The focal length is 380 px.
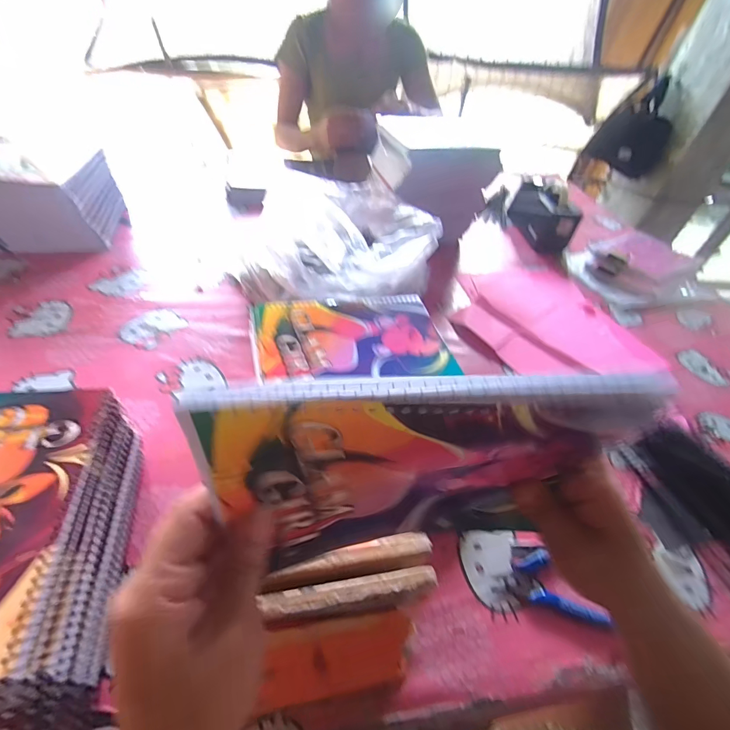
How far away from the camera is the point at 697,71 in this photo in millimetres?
1583

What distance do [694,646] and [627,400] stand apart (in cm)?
18.2

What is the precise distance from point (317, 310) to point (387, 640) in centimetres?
32.5

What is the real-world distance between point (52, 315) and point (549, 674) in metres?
0.72

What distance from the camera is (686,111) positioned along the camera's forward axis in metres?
1.61

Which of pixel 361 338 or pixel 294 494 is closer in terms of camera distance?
pixel 294 494

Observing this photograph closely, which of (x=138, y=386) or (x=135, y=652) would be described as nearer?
(x=135, y=652)

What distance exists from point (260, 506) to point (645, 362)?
670mm

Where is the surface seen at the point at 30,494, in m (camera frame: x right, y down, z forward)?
(-0.225, 0.087, 0.257)

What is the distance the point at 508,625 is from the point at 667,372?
50.0 cm

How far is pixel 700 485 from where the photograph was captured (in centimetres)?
43.6

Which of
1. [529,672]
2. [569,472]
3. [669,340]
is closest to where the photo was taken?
[569,472]

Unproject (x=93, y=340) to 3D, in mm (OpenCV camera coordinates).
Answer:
(-375, -34, 527)

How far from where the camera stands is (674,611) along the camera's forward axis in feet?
0.72

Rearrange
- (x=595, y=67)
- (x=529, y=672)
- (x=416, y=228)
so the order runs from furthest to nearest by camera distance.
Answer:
(x=595, y=67)
(x=416, y=228)
(x=529, y=672)

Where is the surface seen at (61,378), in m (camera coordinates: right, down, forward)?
(-0.380, 0.016, 0.478)

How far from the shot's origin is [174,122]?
151.9cm

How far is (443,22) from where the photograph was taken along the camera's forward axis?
1.60m

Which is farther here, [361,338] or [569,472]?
[361,338]

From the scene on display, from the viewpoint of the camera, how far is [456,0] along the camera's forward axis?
1.60 metres

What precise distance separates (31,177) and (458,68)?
1.62 metres

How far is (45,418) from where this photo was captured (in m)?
0.30

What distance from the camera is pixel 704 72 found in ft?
5.08
